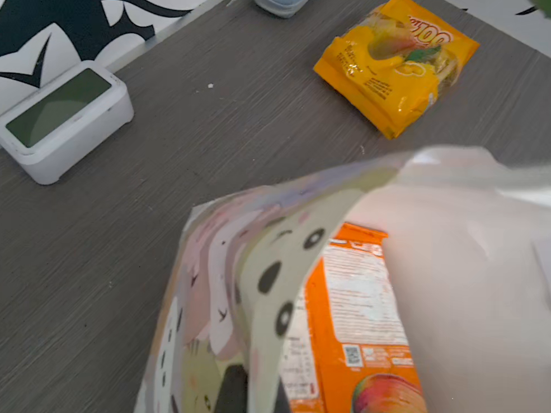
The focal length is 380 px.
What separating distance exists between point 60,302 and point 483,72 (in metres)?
0.592

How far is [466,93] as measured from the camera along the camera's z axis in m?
0.521

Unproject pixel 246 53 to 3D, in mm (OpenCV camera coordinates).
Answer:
(-41, -203, 514)

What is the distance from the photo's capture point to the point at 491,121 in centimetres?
50.1

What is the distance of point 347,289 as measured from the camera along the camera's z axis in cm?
24.4

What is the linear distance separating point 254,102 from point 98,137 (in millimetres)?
196

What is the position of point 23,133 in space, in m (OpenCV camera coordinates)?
(-0.263, -0.071, 0.366)

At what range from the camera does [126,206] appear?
0.398 metres

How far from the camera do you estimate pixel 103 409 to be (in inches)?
12.62

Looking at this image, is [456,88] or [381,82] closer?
[381,82]

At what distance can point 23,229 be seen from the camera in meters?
0.374

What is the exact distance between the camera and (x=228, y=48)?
51.4 cm

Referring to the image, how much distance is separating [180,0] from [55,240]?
1.229ft

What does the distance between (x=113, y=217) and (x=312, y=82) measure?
0.988ft

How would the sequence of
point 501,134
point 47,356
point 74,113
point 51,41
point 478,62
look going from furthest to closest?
point 478,62, point 501,134, point 51,41, point 74,113, point 47,356

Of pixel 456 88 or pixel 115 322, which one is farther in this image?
pixel 456 88

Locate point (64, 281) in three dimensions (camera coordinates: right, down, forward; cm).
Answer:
(-20.8, 6.7, 35.8)

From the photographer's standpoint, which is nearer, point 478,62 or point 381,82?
point 381,82

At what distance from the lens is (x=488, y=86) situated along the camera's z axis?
1.736 ft

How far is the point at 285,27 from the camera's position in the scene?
1.791ft

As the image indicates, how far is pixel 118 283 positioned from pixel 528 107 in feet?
1.798

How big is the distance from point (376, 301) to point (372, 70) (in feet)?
0.985

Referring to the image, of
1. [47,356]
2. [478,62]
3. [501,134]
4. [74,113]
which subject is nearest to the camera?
[47,356]
